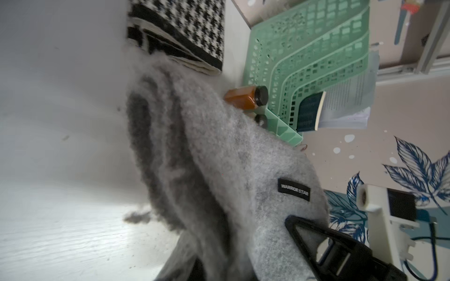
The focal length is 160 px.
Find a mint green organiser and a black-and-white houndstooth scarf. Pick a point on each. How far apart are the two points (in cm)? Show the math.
Mint green organiser: at (288, 39), depth ≈ 40.3 cm
Black-and-white houndstooth scarf: at (178, 27), depth ≈ 25.6 cm
Difference in the image plane ≈ 24.9 cm
Depth difference = 40.3 - 25.6 = 14.7 cm
Distance = √(difference in the image plane² + depth difference²) = √(24.9² + 14.7²) = 28.9 cm
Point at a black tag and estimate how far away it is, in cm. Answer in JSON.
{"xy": [289, 187], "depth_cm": 21.3}
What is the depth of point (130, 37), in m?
0.239
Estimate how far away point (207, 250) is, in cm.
8.1
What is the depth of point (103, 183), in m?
0.228
